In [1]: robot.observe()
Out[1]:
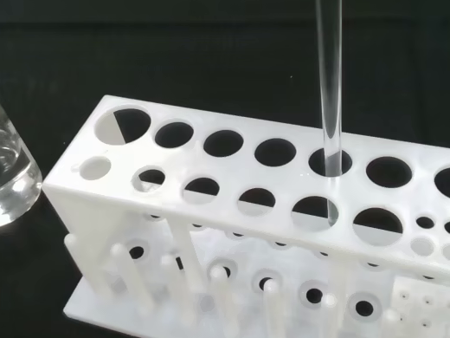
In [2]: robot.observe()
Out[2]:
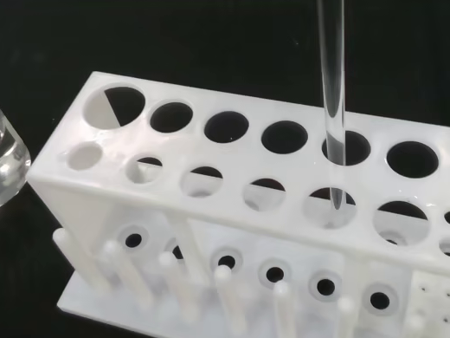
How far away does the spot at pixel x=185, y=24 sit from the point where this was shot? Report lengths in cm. 43.8 centimetres
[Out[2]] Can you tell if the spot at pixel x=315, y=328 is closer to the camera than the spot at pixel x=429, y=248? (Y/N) N
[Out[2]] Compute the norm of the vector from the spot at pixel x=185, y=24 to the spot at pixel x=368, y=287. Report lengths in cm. 26.4 centimetres
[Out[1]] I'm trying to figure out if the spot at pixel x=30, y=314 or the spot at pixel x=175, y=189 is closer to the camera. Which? The spot at pixel x=175, y=189
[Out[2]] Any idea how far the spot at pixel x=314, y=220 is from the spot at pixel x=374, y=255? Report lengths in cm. 2.7 centimetres
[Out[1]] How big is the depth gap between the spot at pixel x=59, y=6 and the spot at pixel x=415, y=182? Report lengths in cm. 30.7 centimetres
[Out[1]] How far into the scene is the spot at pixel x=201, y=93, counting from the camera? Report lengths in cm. 44.1 centimetres
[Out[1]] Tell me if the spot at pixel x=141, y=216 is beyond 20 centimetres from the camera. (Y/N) Y
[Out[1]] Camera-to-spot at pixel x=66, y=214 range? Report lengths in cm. 29.0 centimetres
